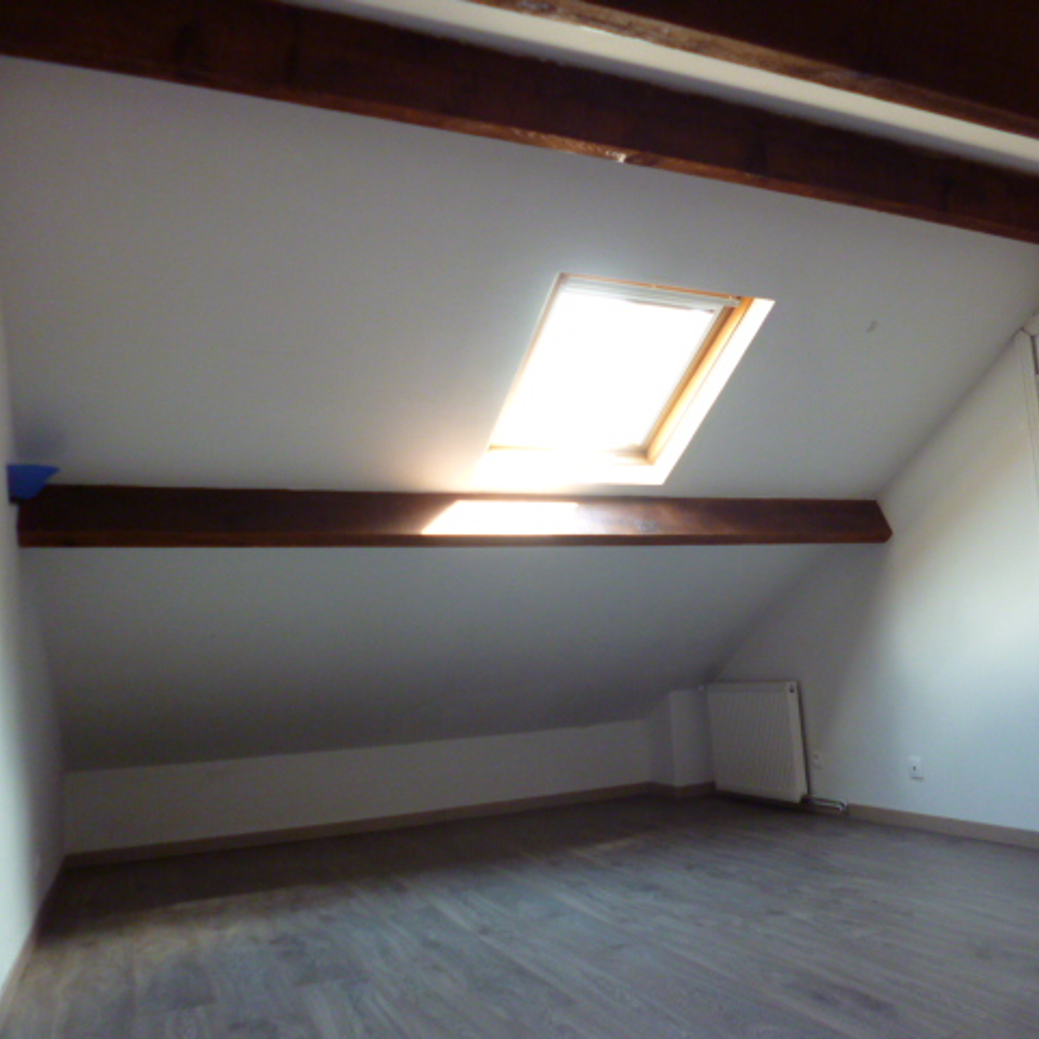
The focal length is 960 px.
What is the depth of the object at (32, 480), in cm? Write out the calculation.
Edges: (6, 472), (57, 472)
True size ≈ 14.3 cm
Apparent size = 57 - 6 = 51 px
Distance from the camera = focal length * true size / apparent size = 960 * 14.3 / 51 = 269.2 cm
